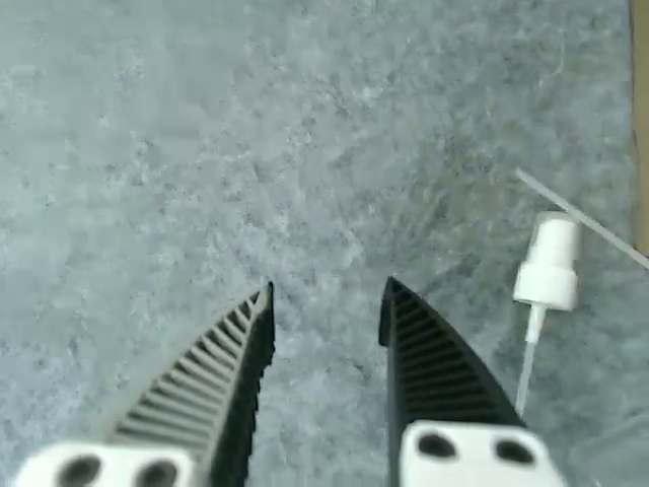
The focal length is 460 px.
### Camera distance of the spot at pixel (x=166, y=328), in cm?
approximately 21.9 centimetres

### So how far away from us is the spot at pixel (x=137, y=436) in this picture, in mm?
approximately 80 millimetres

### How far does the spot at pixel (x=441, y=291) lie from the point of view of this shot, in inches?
approximately 8.0 inches

